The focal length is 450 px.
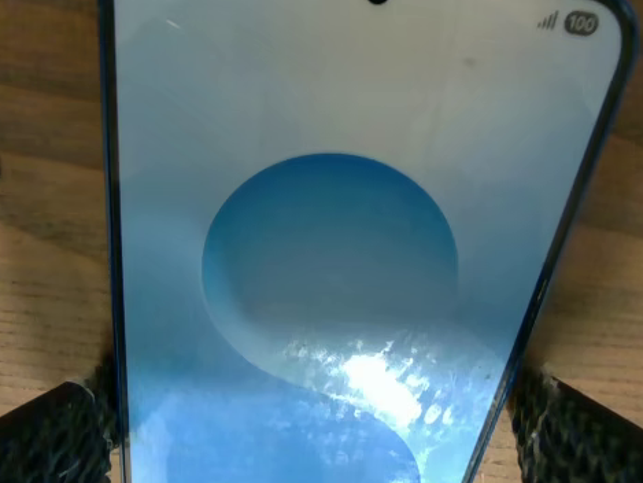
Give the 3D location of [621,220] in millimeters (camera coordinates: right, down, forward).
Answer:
(56, -4, 82)

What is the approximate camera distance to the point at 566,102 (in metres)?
0.07

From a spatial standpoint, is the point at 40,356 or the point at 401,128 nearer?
the point at 401,128

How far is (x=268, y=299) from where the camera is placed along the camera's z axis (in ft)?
0.26

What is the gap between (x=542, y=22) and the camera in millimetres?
62

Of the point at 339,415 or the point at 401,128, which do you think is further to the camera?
the point at 339,415

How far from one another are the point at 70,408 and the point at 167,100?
6.0 cm

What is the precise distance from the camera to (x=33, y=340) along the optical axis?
9.0 centimetres

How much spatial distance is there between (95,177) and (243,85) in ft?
0.11

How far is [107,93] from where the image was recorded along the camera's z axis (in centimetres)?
6.7

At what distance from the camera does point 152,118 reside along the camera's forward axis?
0.07m

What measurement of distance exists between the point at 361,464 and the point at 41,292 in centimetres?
7.4

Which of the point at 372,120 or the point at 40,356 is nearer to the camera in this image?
the point at 372,120

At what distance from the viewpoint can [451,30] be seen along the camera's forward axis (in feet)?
0.20

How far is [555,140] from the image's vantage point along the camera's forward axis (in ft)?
0.23

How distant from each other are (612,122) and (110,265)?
0.09 meters

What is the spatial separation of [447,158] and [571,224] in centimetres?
2.9

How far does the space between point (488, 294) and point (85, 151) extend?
0.244 feet

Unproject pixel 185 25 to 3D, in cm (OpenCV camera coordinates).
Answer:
(-1.9, -3.0, 6.2)

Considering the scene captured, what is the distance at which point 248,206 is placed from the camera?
7.2 centimetres

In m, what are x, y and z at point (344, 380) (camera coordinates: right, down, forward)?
(0.005, 0.027, 0.086)
